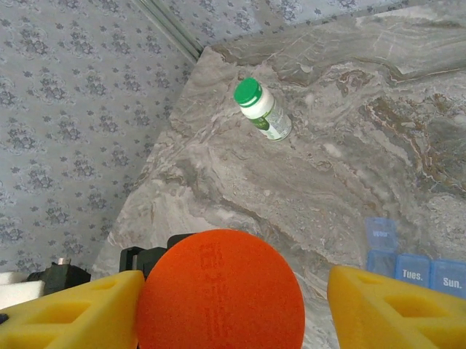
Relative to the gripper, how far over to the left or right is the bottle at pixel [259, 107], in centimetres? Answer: 3.6 cm right
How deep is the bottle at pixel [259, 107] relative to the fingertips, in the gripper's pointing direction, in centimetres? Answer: roughly 33.5 cm
